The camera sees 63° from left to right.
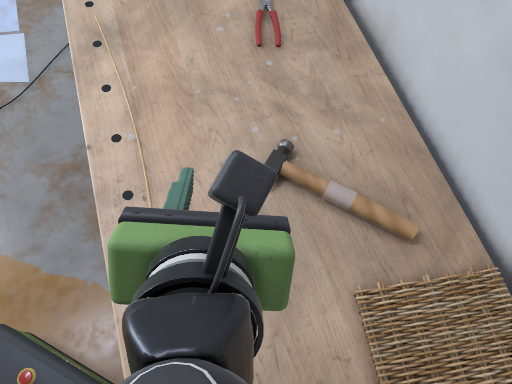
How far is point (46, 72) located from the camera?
1.916m

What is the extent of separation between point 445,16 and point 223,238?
2.244 feet

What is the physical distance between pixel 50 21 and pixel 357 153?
190.9 cm

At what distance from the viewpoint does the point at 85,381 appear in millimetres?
1127

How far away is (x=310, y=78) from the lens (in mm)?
863

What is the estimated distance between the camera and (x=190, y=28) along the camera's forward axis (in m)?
0.900

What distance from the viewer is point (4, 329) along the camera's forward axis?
1171mm

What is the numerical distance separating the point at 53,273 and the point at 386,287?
127.1 cm

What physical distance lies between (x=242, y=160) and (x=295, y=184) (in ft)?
1.860

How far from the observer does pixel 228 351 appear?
0.174m

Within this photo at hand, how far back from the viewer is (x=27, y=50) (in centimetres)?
196.5

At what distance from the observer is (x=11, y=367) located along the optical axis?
3.693ft

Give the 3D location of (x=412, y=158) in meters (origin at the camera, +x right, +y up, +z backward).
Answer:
(0.297, 0.064, -0.793)

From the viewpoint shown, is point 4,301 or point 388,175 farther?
point 4,301

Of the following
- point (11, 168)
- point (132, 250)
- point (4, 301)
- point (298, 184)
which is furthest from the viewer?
point (11, 168)

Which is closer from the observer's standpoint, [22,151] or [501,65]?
[501,65]

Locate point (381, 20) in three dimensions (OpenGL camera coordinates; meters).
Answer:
(0.265, 0.362, -0.882)

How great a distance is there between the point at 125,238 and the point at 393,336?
51.5cm

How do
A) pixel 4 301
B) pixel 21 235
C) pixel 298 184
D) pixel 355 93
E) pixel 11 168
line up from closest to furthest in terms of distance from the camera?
pixel 298 184, pixel 355 93, pixel 4 301, pixel 21 235, pixel 11 168

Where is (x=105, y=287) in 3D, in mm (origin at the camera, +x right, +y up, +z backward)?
(-541, -344, -1504)

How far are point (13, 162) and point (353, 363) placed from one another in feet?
5.270

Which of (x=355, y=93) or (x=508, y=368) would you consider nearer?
(x=508, y=368)

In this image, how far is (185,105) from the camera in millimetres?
808
